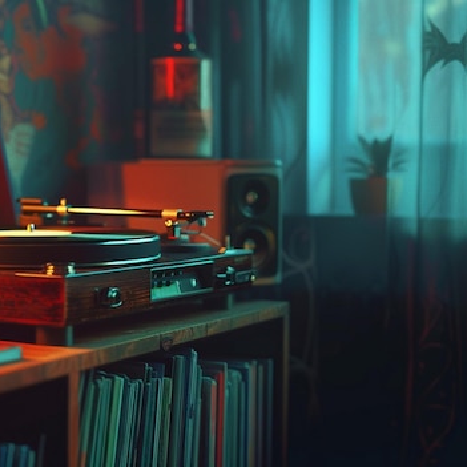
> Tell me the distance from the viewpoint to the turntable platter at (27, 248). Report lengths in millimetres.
Around 1727 mm
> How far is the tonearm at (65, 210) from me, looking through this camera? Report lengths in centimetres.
Around 201.2 cm
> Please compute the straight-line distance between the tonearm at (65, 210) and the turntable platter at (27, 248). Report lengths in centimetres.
Around 29.1 cm
